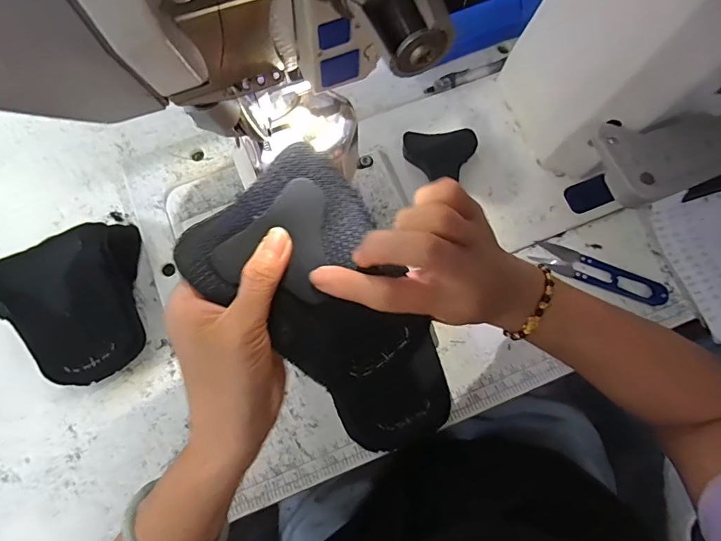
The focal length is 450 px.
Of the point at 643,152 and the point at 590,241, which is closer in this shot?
the point at 643,152

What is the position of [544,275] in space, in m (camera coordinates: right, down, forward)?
(0.119, 0.003, 0.289)

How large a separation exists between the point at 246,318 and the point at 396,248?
82mm

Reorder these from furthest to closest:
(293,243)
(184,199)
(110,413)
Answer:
(184,199)
(110,413)
(293,243)

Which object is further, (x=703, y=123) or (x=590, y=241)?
(x=590, y=241)

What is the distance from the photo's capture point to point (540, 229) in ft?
1.37

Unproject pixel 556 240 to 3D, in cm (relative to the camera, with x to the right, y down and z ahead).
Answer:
(18.6, -2.9, 42.2)

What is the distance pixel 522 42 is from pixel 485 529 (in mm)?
408

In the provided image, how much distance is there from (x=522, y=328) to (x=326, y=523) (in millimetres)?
349

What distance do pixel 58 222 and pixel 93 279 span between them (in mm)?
118

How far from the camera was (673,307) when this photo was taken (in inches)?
15.46

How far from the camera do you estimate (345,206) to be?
0.25m

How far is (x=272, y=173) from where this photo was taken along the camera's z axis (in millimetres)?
241

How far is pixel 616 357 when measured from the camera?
1.005 ft

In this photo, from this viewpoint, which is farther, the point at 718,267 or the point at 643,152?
the point at 718,267

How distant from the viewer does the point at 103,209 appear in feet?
1.47

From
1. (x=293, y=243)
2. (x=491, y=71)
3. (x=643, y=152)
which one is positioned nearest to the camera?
(x=293, y=243)

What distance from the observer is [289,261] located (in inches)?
9.60

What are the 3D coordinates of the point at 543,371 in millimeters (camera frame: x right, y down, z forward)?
(157, 87, 382)

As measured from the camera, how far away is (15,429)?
1.234ft

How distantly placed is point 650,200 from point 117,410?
46.0 cm

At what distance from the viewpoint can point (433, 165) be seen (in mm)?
421

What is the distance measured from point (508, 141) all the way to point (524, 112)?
0.03 meters
